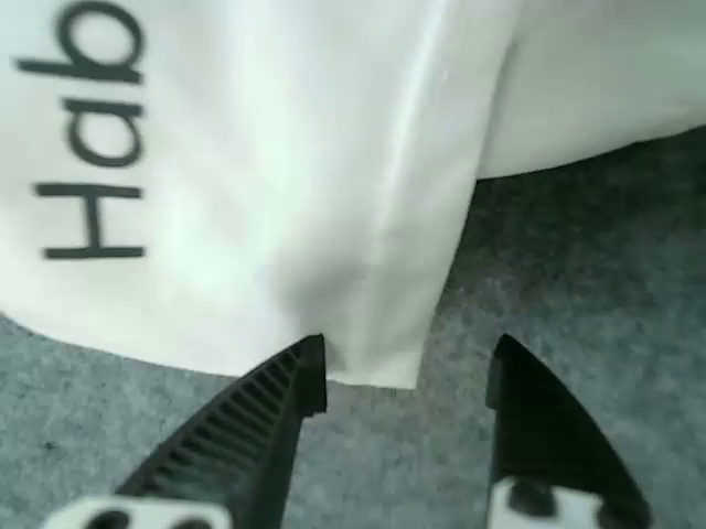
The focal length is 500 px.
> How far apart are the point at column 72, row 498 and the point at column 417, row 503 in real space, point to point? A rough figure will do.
roughly 15 cm
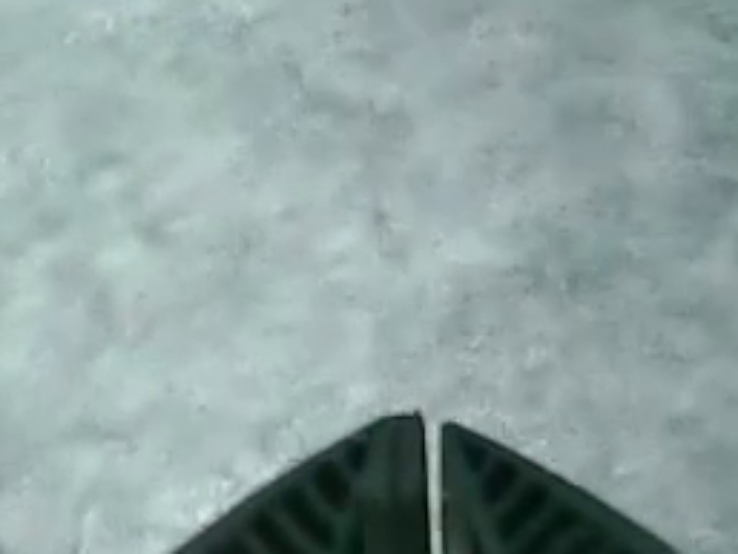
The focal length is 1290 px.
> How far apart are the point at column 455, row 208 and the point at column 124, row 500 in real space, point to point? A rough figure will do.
roughly 8 cm
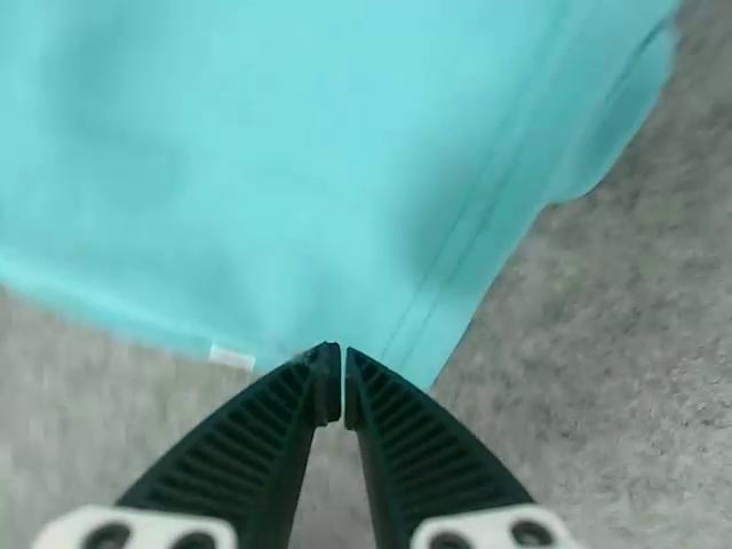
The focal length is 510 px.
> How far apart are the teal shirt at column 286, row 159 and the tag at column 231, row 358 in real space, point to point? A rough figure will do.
roughly 8 cm
